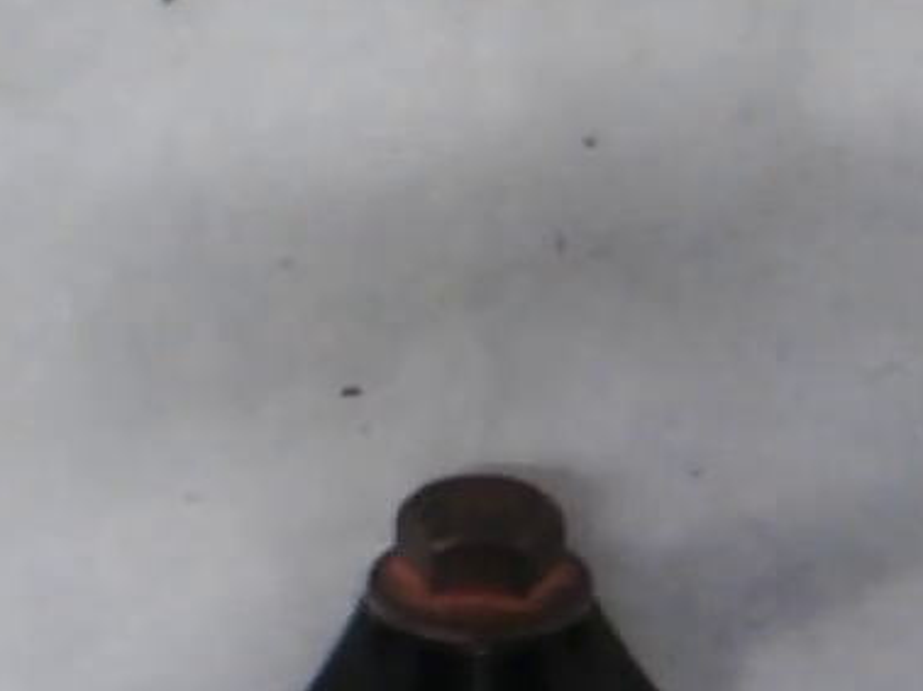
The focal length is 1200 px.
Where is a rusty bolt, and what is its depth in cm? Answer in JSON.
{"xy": [477, 577], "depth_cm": 10.3}
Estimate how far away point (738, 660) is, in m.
0.12
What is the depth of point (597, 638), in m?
0.10
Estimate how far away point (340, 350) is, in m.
0.11
